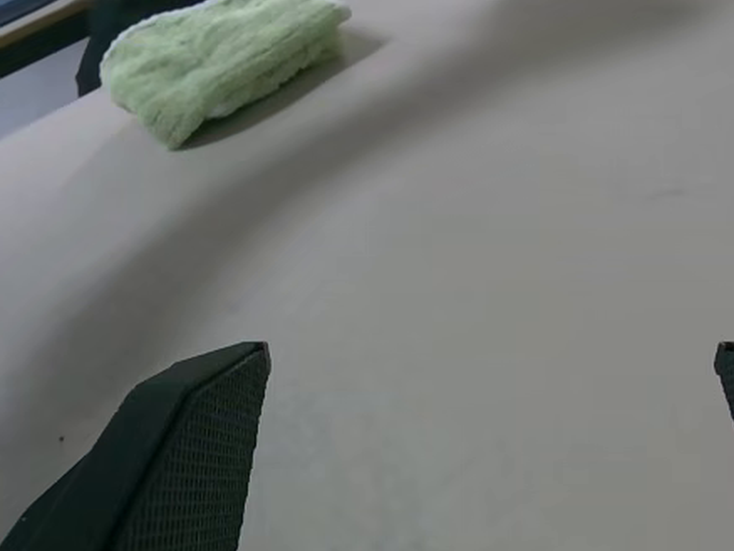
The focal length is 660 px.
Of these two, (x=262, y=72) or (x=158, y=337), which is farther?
(x=262, y=72)

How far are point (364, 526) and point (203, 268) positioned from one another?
0.18 metres

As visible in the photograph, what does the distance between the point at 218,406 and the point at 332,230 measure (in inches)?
10.10

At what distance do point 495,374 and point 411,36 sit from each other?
1.132 ft

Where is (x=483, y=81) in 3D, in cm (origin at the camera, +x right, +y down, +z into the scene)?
(7.3, -12.1, 41.0)

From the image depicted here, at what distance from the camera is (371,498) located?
0.690 ft

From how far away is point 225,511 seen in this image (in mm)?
83

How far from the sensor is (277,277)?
0.32 meters

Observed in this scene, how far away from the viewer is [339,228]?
0.34 meters

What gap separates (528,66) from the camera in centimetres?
40.8

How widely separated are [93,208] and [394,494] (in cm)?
31.7

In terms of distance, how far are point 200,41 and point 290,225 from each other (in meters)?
0.21

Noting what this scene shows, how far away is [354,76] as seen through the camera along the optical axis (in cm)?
47.1

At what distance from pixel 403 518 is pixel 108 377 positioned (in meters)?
0.17

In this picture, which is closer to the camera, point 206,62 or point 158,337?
point 158,337

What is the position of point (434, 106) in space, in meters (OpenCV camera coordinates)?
(0.042, -0.103, 0.403)

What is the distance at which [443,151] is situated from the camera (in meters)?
0.36

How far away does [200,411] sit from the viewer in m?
0.08

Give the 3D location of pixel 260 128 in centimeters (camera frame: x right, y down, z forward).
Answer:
(-7.0, -9.8, 45.0)

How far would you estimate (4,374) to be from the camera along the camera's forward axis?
0.34 metres

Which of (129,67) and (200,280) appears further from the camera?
(129,67)
